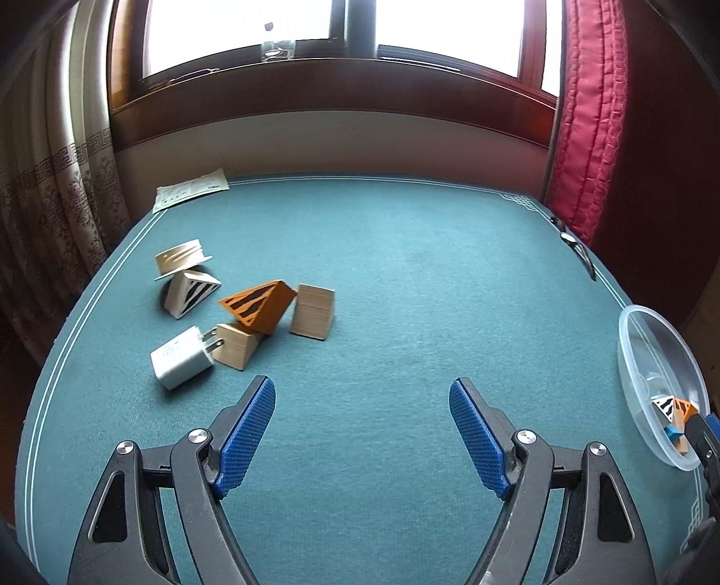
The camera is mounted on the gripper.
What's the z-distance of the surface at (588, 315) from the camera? 251 millimeters
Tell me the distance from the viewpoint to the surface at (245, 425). 81 millimeters
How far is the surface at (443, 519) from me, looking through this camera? 121 millimeters
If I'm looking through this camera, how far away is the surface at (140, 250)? 285 millimeters
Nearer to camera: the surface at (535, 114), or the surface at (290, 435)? the surface at (290, 435)
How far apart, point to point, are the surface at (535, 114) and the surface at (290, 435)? 742 millimeters
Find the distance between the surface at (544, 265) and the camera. 315 millimeters
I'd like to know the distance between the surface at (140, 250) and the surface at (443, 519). 433 millimeters
